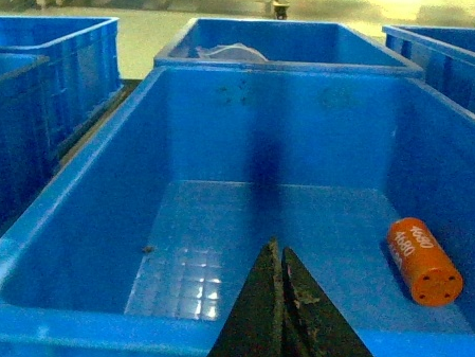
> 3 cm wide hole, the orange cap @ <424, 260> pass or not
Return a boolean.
False
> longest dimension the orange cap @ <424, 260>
Approximately 8.8 cm.
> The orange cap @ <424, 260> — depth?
Approximately 38.0 cm.
